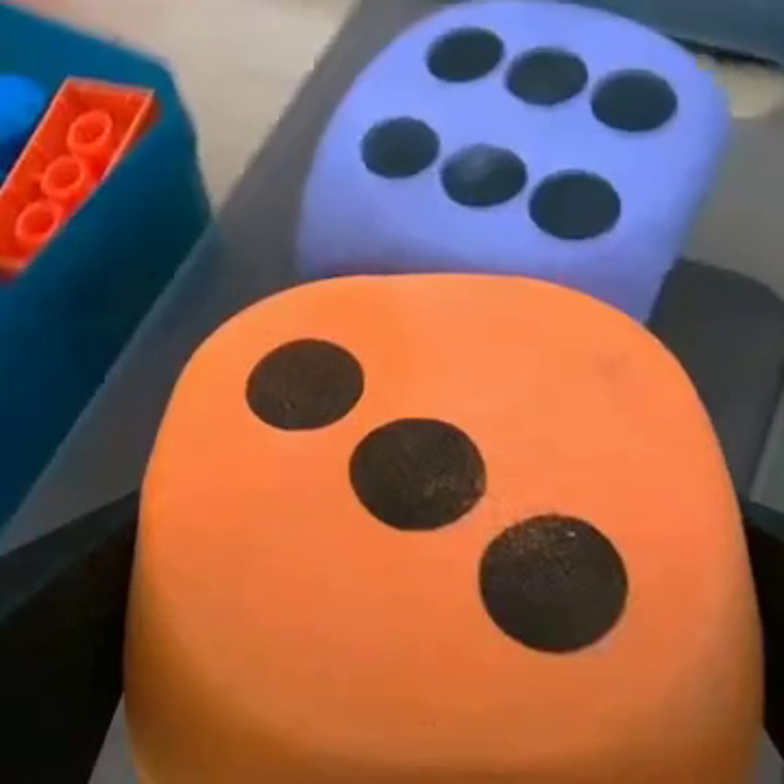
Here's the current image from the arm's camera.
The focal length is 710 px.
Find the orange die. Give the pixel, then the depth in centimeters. <436, 569>, 7.7 cm
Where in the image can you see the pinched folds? Not in frame.
